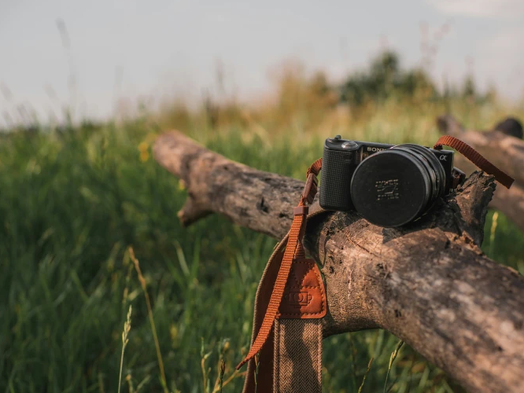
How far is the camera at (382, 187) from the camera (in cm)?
50.5
